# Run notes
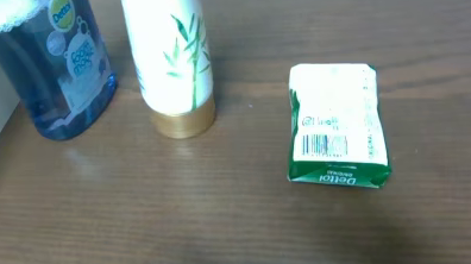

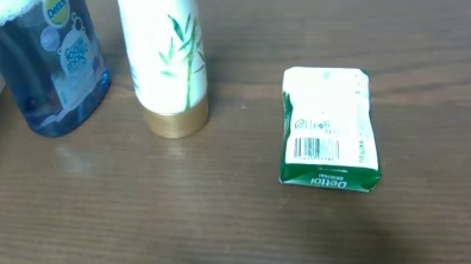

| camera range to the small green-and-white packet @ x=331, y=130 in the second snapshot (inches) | 9 |
